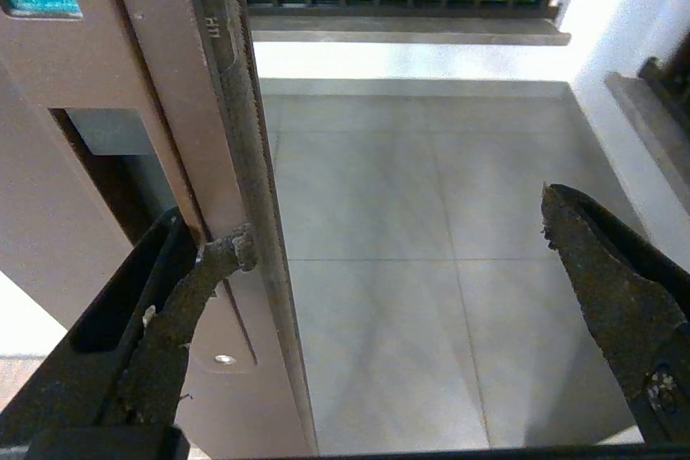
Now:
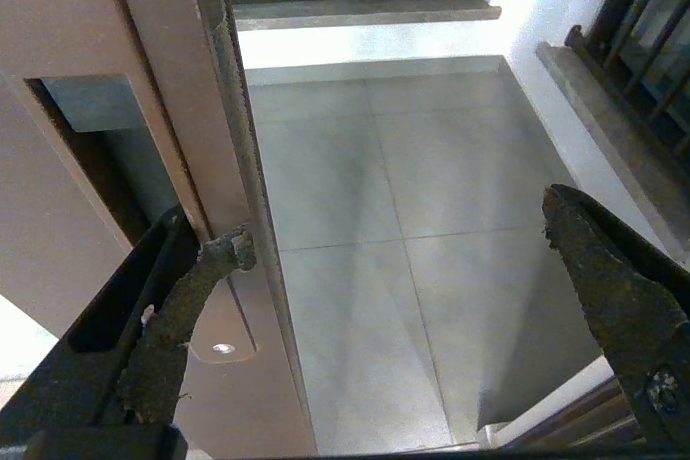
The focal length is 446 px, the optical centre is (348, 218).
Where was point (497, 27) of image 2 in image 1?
[565, 54]
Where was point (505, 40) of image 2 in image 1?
[572, 67]
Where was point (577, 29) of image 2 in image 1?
[653, 60]
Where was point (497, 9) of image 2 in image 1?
[567, 36]
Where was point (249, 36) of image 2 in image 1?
[315, 48]
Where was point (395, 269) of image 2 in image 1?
[445, 289]
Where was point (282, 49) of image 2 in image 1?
[346, 61]
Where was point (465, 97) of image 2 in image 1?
[526, 121]
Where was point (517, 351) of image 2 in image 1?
[566, 385]
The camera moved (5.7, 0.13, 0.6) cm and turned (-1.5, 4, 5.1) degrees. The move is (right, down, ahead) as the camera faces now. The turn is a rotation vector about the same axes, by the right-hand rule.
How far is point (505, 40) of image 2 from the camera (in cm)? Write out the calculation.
Match in image 1: (572, 67)
Lens distortion: small
Without the rotation = (572, 67) rotated by (1.5, -4, -5.1) degrees = (522, 41)
Disparity in x = 522 - 505 = 17 px
Pixels from centre = 522 - 348 = 174 px
Depth = (focal length * move right - pixels from centre * move ahead) / disparity = (446 * 5.7 - 174 * 0.6) / 17 = (2542.2 - 104.4) / 17 = 2437.8 / 17 = 143.4 cm
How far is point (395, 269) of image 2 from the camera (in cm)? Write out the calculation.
Match in image 1: (445, 289)
Lens distortion: small
Without the rotation = (445, 289) rotated by (1.5, -4, -5.1) degrees = (418, 269)
Disparity in x = 418 - 395 = 23 px
Pixels from centre = 418 - 348 = 70 px
Depth = (focal length * move right - pixels from centre * move ahead) / disparity = (446 * 5.7 - 70 * 0.6) / 23 = (2542.2 - 42) / 23 = 2500.2 / 23 = 108.7 cm
